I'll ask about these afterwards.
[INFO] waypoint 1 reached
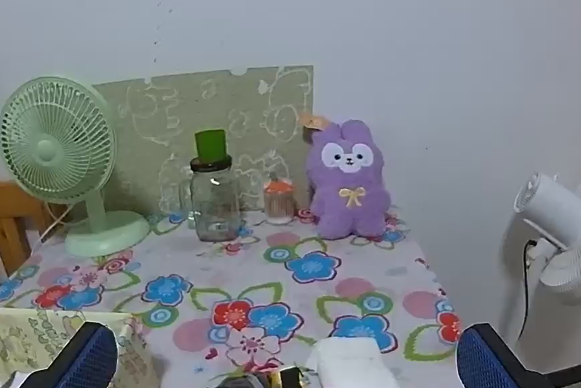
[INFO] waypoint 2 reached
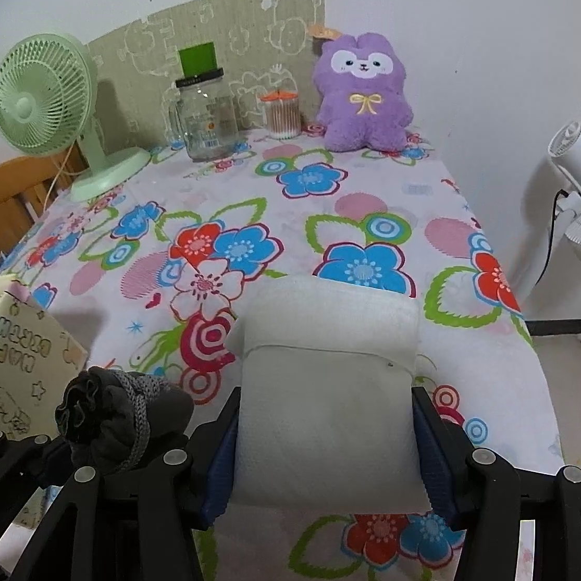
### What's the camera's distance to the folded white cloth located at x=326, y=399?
3.8 in

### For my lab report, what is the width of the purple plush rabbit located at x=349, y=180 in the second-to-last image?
5.2 in

